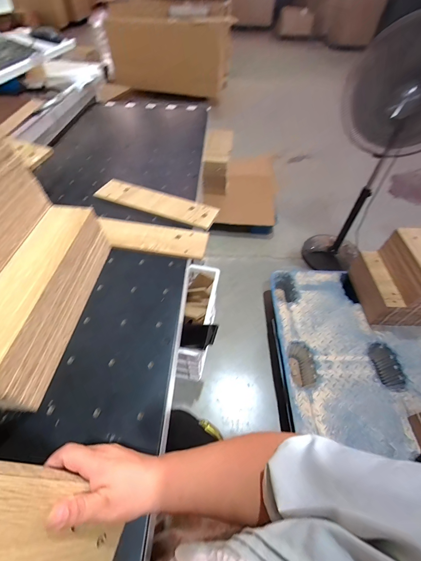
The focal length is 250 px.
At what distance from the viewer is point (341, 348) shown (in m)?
1.261

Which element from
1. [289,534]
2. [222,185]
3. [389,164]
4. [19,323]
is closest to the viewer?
[289,534]

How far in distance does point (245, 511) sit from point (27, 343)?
0.371 m

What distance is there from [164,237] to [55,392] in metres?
0.403

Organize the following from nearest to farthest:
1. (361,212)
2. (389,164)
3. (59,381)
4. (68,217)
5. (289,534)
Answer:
(289,534) < (59,381) < (68,217) < (389,164) < (361,212)

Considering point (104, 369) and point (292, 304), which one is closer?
point (104, 369)

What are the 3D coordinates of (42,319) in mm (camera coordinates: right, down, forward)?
(-275, 64, 411)

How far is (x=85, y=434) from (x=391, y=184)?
8.849 feet

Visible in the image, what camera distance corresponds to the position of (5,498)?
195 mm

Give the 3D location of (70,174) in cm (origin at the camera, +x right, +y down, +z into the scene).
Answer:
(-46.5, -35.2, 83.3)

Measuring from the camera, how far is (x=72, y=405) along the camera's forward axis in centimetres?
41.8

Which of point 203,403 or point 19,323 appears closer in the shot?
point 19,323

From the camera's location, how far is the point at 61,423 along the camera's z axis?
1.311 ft

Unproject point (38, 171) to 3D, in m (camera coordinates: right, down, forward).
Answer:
(-0.573, -0.362, 0.837)

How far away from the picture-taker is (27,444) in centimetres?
38.1

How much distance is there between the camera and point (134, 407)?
41.9 centimetres

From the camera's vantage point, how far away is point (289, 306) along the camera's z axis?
1395 mm

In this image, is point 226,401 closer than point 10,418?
No

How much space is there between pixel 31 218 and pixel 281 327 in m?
1.167

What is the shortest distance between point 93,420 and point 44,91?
1185mm

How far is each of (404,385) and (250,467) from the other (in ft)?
4.182

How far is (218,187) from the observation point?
1.973 m

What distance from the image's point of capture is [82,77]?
3.524 feet
